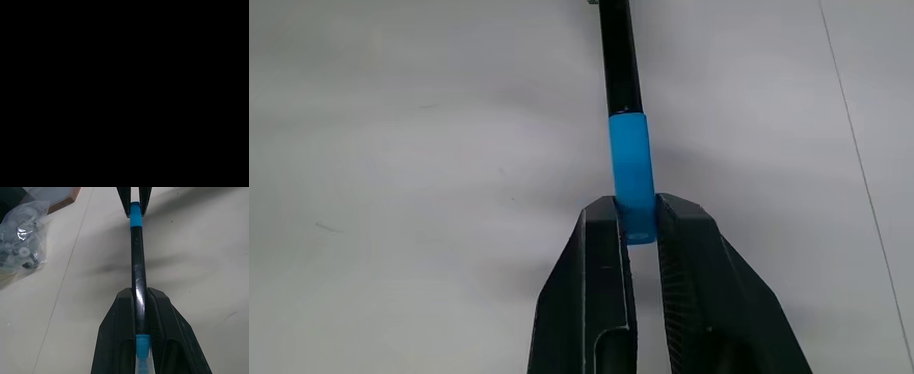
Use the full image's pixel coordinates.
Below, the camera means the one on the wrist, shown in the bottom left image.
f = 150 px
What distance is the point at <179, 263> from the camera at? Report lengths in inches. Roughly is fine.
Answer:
7 in
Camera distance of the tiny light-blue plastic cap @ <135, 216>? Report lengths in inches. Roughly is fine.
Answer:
5 in
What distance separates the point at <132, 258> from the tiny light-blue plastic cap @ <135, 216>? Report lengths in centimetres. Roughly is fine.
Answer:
4 cm
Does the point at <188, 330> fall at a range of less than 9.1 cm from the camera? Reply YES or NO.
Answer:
YES
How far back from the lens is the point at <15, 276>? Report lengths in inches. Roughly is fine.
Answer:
15 in
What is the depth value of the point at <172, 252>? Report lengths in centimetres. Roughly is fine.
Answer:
20 cm
